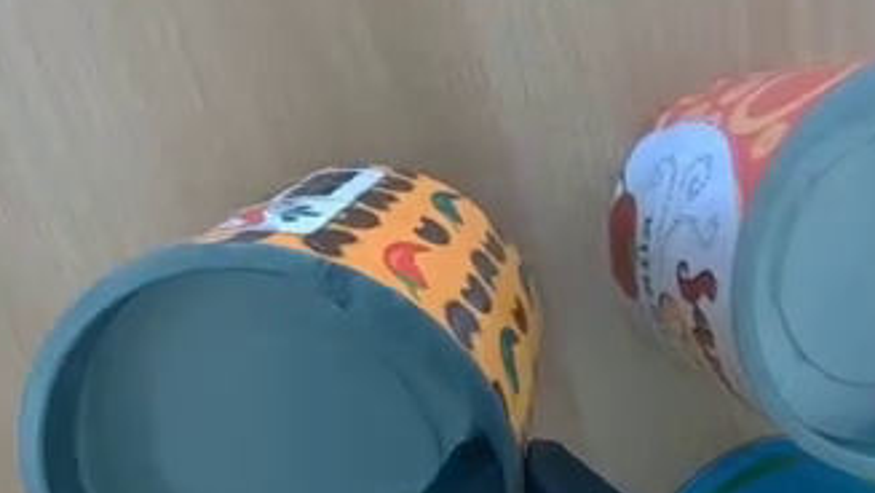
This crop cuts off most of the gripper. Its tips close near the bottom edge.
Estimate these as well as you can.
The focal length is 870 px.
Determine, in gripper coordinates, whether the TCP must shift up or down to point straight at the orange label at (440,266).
The gripper should go up.
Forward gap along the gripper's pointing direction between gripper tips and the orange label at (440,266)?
Looks like 1.3 cm.
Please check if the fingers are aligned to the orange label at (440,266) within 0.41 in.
No.
